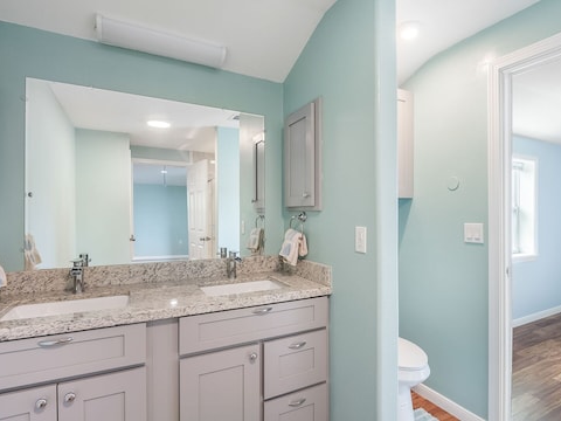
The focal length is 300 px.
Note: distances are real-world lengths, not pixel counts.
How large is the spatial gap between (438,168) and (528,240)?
2.66 m

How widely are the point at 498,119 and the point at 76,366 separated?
232 cm

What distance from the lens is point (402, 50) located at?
6.45ft

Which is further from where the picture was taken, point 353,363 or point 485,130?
point 485,130

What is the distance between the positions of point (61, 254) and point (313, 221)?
1.31 m

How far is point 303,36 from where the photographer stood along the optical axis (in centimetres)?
180

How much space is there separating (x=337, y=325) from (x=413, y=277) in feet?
3.28

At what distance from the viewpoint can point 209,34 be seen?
1.73 m

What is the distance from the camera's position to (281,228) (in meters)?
2.10

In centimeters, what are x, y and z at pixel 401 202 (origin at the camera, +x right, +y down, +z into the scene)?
(95, -6, 233)

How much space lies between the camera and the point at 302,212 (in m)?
1.89

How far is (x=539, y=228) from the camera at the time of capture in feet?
11.9

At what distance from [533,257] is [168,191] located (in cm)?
416

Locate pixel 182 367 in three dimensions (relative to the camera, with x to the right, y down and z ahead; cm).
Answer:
(-40, 65, 129)

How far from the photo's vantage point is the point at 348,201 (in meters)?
1.48

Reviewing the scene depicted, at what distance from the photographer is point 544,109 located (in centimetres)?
289

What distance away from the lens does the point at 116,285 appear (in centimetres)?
168

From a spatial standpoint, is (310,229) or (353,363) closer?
(353,363)

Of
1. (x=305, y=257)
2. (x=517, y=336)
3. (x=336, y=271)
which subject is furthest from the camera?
(x=517, y=336)

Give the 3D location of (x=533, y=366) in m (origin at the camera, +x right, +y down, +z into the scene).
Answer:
(2.17, 1.33, 2.48)

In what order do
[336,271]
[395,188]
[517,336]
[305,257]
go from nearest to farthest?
[395,188], [336,271], [305,257], [517,336]

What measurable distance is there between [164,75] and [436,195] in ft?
6.20

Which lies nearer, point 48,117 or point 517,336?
point 48,117
